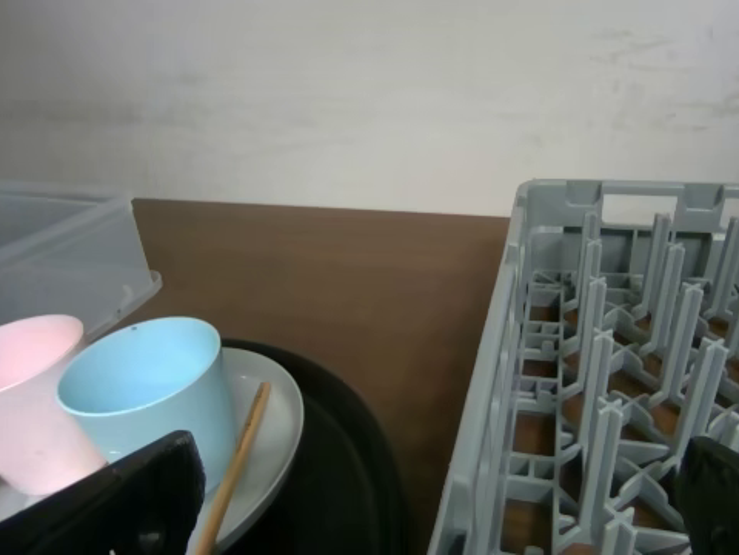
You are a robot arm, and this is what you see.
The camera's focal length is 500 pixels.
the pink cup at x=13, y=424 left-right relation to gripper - Left.
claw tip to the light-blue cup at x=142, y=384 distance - 25.0 centimeters.
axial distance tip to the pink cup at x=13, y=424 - 12.2 centimeters.
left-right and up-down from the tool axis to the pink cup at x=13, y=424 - Left 21.4 centimeters / down 10.0 centimeters.
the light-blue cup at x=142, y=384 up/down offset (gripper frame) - Down 10.0 centimeters.
